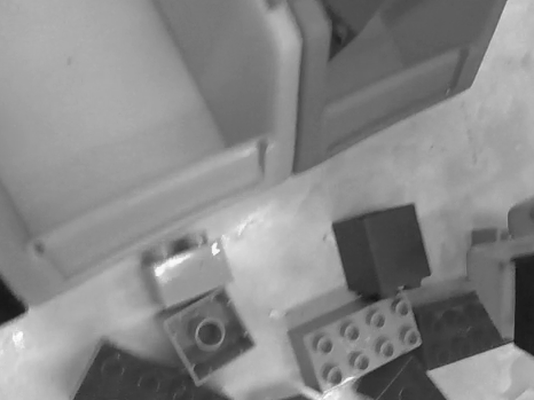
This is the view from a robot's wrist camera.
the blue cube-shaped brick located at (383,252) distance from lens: 8.6 inches
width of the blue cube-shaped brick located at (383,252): 1.6 inches
